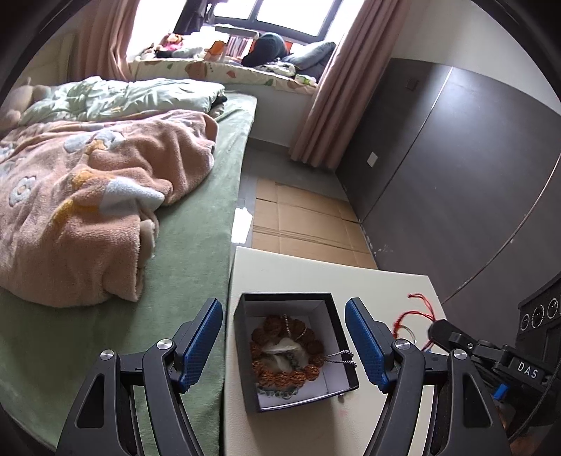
The camera depth at the spot at pixel <282, 165> is 155.8 centimeters.
The actual distance between the spot at pixel <258, 294> and the spot at pixel <250, 334> is close to 4.5 centimeters.
The spot at pixel <144, 158> and the spot at pixel <161, 294> differ in depth, and the closer of them is the spot at pixel <161, 294>.
Checking the spot at pixel <100, 282> against the spot at pixel <323, 202>, the farther from the camera turns out to be the spot at pixel <323, 202>.
The distance from the camera to the spot at pixel <258, 294> comes out to 20.8 centimeters.
